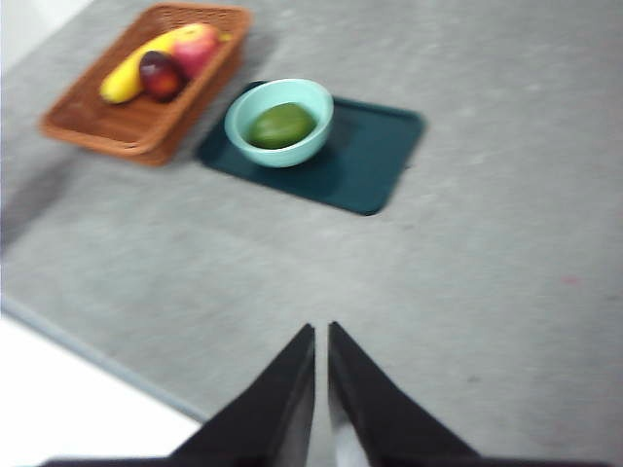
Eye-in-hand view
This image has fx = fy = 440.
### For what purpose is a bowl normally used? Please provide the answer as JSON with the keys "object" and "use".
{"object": "bowl", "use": "holding food"}

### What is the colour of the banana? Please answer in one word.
Yellow

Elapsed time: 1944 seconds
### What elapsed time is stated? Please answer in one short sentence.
The stated elapsed time is 1944 seconds.

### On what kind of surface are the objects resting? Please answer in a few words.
A mottled grey tabletop

### Less than 900 mm between the lens and the black tray at pixel (x=364, y=155)? Reply YES or NO.
YES

### Now find how far the dark-green avocado at pixel (x=279, y=125) is from the black tray at pixel (x=364, y=155).
108 mm

### Can you measure the spot at (x=218, y=422) to the spot at (x=599, y=126)?
568 mm

